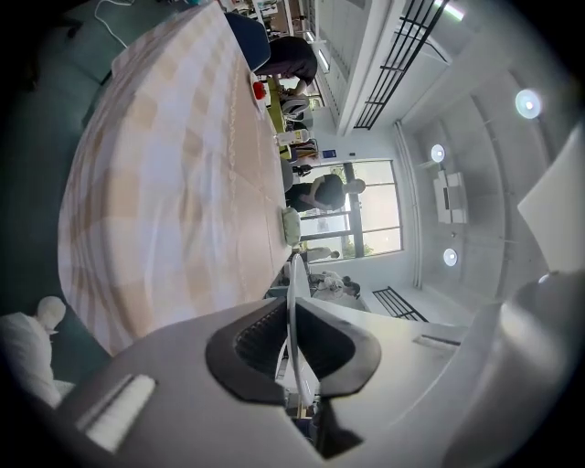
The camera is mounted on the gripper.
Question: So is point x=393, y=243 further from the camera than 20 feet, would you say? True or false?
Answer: false

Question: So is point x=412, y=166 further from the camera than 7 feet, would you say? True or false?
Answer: true

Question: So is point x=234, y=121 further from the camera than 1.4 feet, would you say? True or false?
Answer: false

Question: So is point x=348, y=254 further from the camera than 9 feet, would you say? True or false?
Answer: true

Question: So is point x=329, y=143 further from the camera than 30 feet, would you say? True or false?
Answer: false

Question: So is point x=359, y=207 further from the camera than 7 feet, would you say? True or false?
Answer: true

